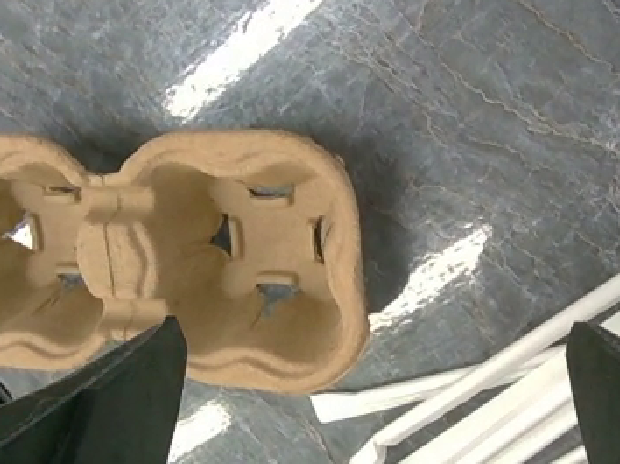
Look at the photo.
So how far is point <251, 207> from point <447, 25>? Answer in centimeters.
Around 11.4 centimeters.
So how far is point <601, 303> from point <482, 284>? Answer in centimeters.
Around 4.9 centimeters.
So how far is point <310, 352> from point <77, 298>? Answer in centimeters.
Around 12.5 centimeters.
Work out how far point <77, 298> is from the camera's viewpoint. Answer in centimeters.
It's roughly 33.6 centimeters from the lens.
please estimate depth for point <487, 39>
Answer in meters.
Close to 0.259 meters.
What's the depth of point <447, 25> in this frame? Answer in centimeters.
Around 26.3 centimeters.
